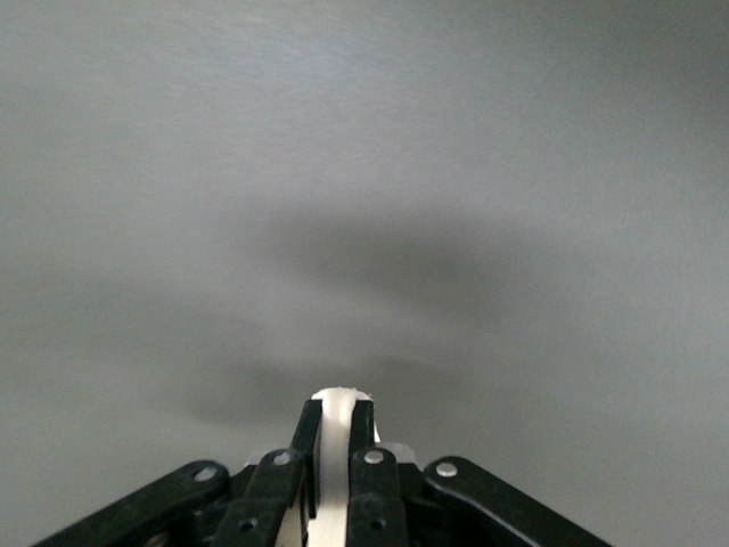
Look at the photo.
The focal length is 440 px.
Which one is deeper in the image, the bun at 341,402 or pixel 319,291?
Pixel 319,291.
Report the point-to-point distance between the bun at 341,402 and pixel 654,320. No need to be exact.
18 cm.
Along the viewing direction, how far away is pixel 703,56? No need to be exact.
19 cm.
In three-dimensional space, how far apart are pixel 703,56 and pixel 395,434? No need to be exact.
23 cm.
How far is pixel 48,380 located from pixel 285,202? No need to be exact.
16 cm.
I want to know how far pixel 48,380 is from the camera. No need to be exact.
23 cm.
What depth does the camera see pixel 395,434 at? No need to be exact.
25 cm.
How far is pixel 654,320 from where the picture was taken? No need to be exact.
23 cm.
